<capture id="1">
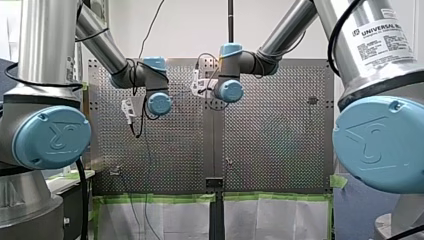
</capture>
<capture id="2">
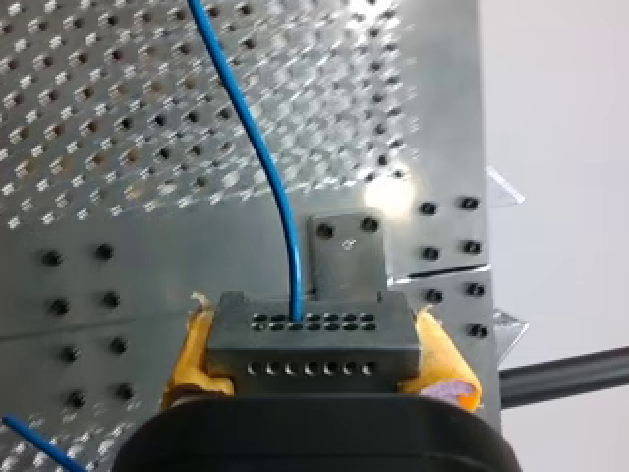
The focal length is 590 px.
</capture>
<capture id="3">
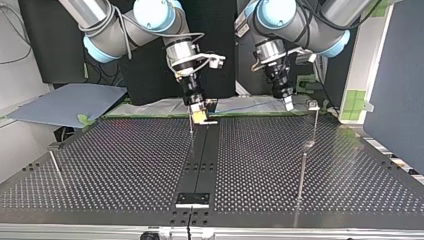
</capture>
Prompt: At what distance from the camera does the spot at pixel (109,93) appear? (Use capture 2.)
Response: about 35.6 centimetres

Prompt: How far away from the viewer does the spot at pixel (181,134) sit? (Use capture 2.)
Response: about 36.8 centimetres

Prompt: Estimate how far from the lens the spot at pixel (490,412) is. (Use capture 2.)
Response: about 42.2 centimetres

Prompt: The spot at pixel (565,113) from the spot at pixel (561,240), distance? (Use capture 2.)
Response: about 9.2 centimetres

